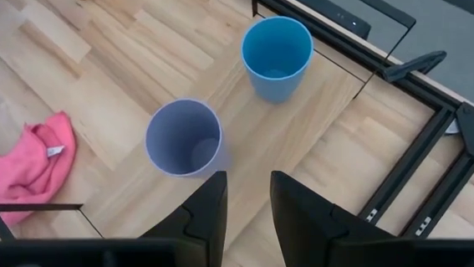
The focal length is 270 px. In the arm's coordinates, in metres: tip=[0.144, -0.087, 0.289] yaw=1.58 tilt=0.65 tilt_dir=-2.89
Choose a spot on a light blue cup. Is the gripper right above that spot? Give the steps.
Light blue cup: at (277, 40)
Where the gripper would land: (270, 202)
Offset right in the picture ≈ 0.018 m
Offset up in the picture ≈ 0.193 m
Picture right, in the arm's axes = (cos(yaw), sin(yaw)) = (cos(1.58), sin(1.58)) = (-0.009, 1.000)
Picture up, in the arm's axes = (-sin(yaw), cos(yaw)) = (-1.000, -0.009)
Move = offset right × picture right + offset up × picture up = 0.018 × (-0.009, 1.000) + 0.193 × (-1.000, -0.009) = (-0.193, 0.016) m
Goal = tip + move = (0.144, -0.087) + (-0.193, 0.016) = (-0.049, -0.071) m
Distance to move = √((-0.193)² + 0.016²) = 0.194 m
Lined up (within 0.02 m)? 0.194 ≥ 0.02, so no
